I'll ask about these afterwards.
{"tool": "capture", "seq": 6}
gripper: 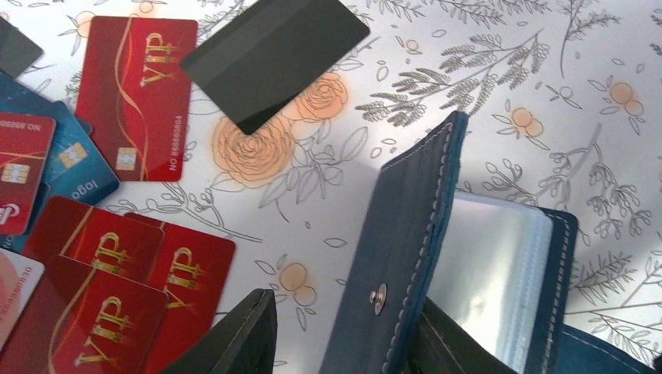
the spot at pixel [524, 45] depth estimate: 17.9 centimeters.
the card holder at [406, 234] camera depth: 9.6 centimeters.
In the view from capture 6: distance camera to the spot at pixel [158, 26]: 17.1 centimeters.
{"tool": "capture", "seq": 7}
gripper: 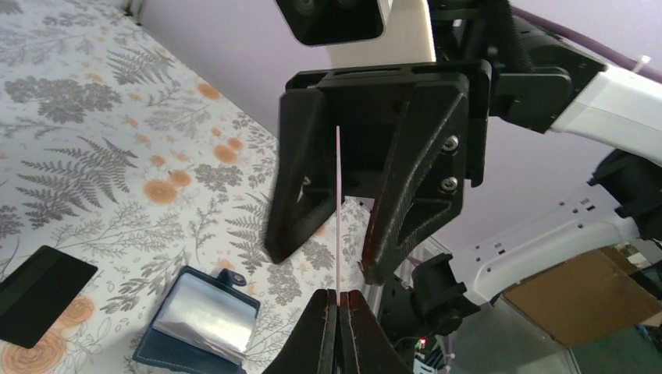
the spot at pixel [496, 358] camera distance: 63.9 centimeters.
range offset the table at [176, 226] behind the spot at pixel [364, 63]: 26.2 centimeters.
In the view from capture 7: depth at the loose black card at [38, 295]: 29.7 centimeters.
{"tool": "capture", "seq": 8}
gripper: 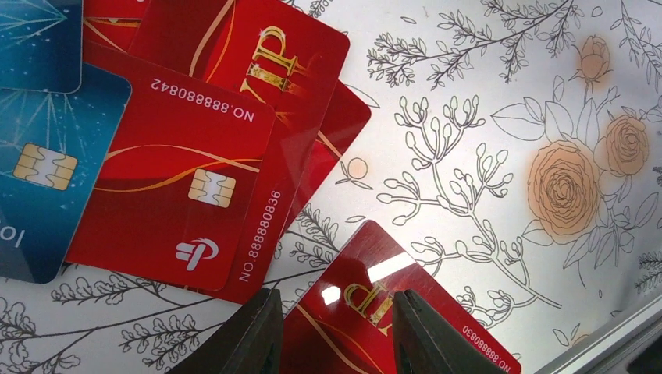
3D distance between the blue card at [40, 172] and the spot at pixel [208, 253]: 4.4 centimeters.
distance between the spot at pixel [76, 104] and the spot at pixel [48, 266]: 4.0 centimeters.
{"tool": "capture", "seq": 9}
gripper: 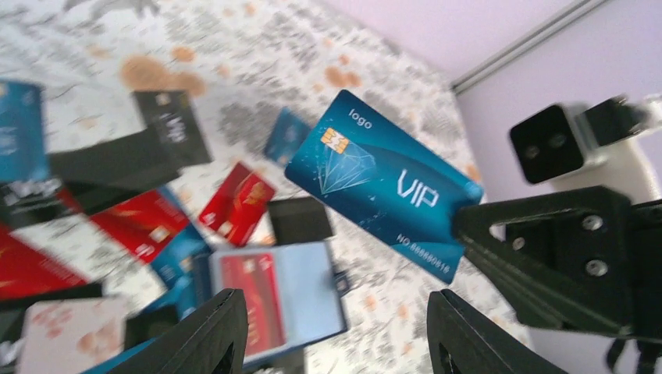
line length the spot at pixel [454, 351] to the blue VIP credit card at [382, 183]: 8.0 centimeters.
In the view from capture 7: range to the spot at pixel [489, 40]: 20.9 centimeters.
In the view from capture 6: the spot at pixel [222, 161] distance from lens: 16.0 centimeters.
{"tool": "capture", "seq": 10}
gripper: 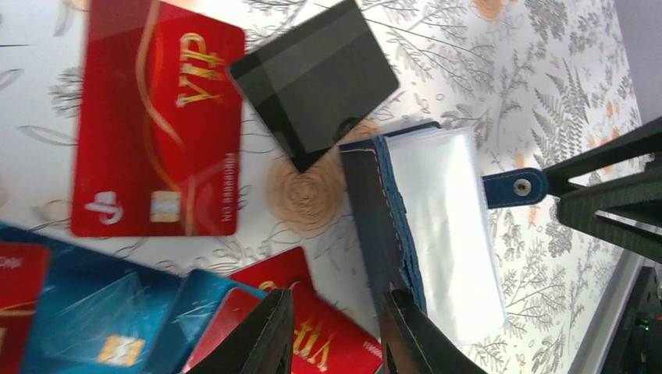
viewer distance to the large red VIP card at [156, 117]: 12.0 centimeters.
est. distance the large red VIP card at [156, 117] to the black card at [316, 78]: 7.3 centimeters.
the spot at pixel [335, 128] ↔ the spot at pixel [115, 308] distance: 11.3 centimeters.
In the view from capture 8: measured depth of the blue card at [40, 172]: 8.0 centimeters.
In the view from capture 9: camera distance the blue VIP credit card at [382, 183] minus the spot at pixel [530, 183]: -7.3 centimeters.
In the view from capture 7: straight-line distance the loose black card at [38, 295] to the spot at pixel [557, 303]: 92.4 centimeters.
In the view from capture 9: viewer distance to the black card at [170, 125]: 33.2 centimeters.
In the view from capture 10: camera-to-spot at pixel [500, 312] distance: 15.5 centimeters.
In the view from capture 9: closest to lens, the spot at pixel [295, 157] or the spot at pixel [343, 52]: The spot at pixel [295, 157].
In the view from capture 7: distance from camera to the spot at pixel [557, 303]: 76.6 centimeters.
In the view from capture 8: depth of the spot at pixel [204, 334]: 9.3 centimeters.
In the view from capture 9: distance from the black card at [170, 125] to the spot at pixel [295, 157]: 24.7 centimeters.
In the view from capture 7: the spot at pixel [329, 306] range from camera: 8.1 centimeters.
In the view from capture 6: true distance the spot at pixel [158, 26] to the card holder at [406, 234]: 16.4 centimeters.
